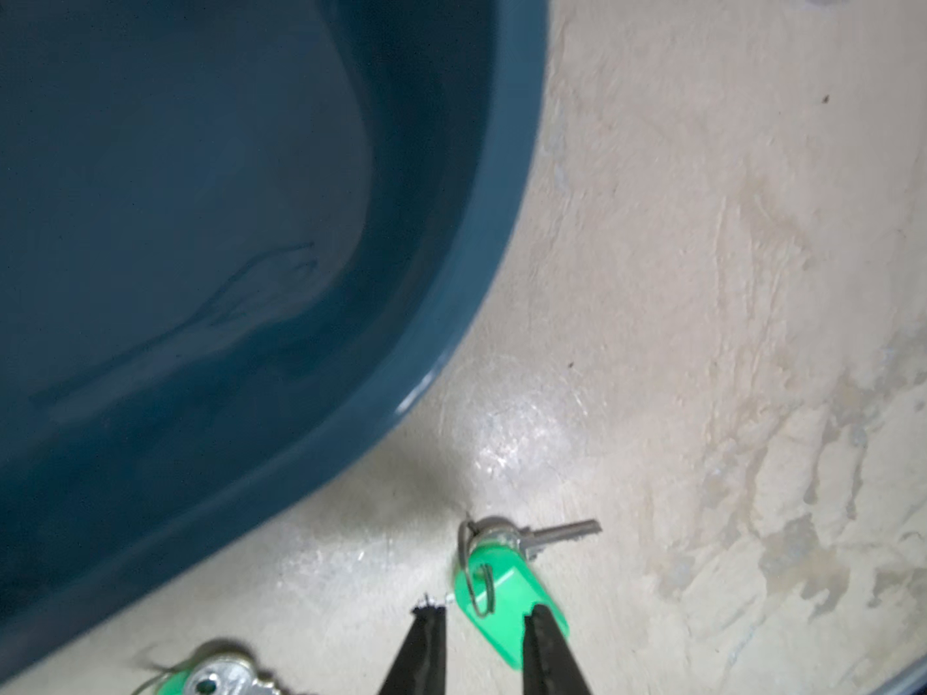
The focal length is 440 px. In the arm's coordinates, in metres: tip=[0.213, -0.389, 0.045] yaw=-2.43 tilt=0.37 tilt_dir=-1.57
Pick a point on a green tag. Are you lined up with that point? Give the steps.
Green tag: pixel (518, 591)
Spot straight below the gripper: (469, 566)
Offset right in the image ≈ 0.014 m
Offset up in the image ≈ -0.010 m
Image right, in the arm's axes = (cos(yaw), sin(yaw)) = (cos(-2.43), sin(-2.43)) = (-0.757, -0.653)
Image up, in the arm's axes = (-sin(yaw), cos(yaw)) = (0.653, -0.757)
Move = offset right × image right + offset up × image up = 0.014 × (-0.757, -0.653) + (-0.010) × (0.653, -0.757) = (-0.017, -0.002) m
Goal = tip + move = (0.213, -0.389) + (-0.017, -0.002) = (0.196, -0.391) m
Distance to move = √((-0.017)² + (-0.002)²) = 0.017 m
Lined up (within 0.02 m)? 0.017 < 0.02, so yes
